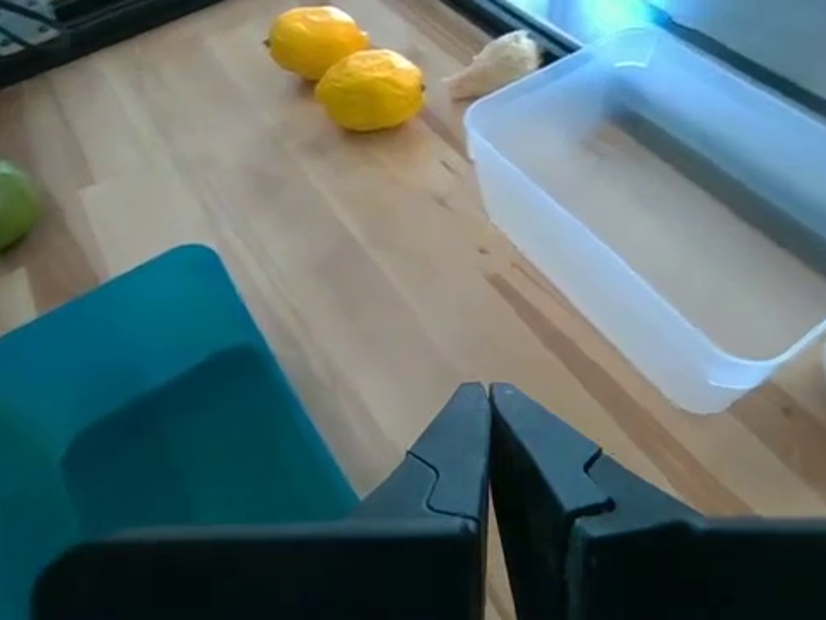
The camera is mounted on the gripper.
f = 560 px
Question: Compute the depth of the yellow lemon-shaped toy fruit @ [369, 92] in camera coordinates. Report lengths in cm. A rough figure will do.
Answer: 35

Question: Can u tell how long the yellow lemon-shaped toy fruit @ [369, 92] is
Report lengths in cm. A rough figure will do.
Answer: 7

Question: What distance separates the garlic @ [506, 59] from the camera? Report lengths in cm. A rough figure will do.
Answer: 37

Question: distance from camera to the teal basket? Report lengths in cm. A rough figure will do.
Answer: 28

